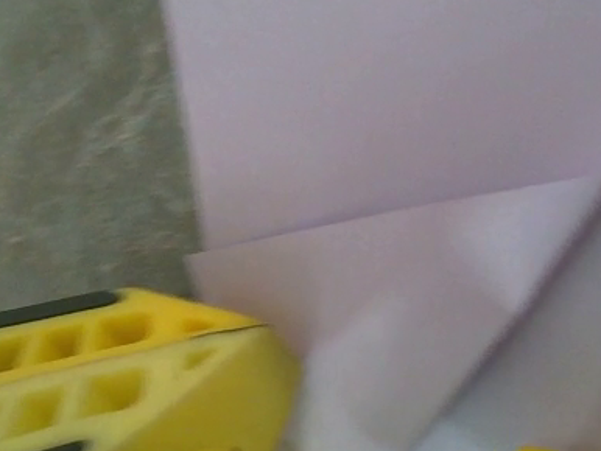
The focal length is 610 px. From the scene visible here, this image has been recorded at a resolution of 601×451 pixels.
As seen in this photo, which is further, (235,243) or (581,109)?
(235,243)

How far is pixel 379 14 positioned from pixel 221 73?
4.4cm

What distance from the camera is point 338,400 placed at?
118 millimetres

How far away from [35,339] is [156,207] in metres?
0.048

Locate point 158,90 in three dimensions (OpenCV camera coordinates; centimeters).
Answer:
(-3.4, -3.3, 15.6)

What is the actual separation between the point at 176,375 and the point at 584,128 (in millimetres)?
75

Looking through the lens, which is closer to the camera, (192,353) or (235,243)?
(192,353)

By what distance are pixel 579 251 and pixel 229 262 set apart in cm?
7.9

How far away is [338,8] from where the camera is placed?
4.47 inches

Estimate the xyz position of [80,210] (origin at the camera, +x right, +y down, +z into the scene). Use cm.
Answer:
(-6.4, -0.4, 18.8)

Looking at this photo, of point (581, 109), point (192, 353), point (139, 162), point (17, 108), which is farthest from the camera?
point (17, 108)

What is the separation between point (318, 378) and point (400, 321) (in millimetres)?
25

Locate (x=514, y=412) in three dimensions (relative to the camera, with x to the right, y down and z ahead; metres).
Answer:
(0.034, 0.030, 0.093)

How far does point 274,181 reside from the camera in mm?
129

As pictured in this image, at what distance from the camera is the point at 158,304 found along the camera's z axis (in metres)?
0.127

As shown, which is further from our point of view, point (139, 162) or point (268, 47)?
point (139, 162)

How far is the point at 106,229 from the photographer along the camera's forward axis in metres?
0.179

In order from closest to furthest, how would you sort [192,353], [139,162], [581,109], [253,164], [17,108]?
[581,109]
[192,353]
[253,164]
[139,162]
[17,108]

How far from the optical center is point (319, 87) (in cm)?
11.8

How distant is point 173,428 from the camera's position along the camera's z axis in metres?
0.098

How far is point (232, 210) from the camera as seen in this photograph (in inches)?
5.48

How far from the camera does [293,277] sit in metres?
0.126
